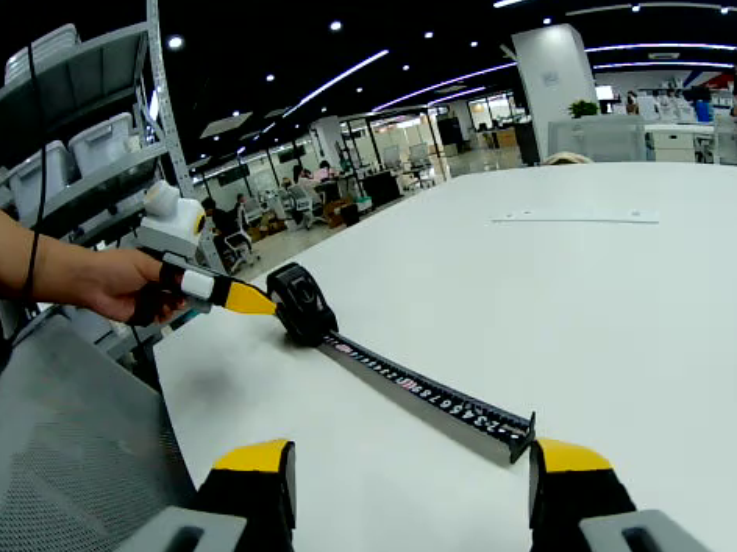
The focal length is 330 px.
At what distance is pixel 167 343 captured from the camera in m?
0.55

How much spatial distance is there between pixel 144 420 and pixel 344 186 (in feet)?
15.95

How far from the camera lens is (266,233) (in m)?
5.43

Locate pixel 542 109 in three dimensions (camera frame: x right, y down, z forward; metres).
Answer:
(2.570, -2.621, 4.116)

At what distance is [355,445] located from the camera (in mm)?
208

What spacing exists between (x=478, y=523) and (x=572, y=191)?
680mm

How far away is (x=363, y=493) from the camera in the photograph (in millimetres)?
168

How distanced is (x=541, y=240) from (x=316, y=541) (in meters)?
0.44

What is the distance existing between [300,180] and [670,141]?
196.84 inches

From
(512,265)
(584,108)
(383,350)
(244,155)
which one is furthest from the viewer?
(244,155)

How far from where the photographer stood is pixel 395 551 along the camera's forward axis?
0.13 metres

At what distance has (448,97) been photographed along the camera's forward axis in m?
5.04

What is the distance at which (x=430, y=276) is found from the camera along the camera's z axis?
0.43 metres

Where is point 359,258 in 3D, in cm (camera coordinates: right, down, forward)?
(-1.6, -3.3, 60.5)

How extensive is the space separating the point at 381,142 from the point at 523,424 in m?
5.76

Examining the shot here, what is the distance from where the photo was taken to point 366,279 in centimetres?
49.5

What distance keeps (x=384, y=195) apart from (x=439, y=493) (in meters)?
4.52

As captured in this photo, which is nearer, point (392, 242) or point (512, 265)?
point (512, 265)

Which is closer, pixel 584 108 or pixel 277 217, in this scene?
pixel 584 108

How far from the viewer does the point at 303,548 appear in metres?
0.14

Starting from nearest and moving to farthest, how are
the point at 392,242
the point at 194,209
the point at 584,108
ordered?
the point at 194,209
the point at 392,242
the point at 584,108

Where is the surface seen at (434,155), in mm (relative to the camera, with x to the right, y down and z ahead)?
(1045, -2004, 5122)

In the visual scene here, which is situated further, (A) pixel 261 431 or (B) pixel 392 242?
(B) pixel 392 242
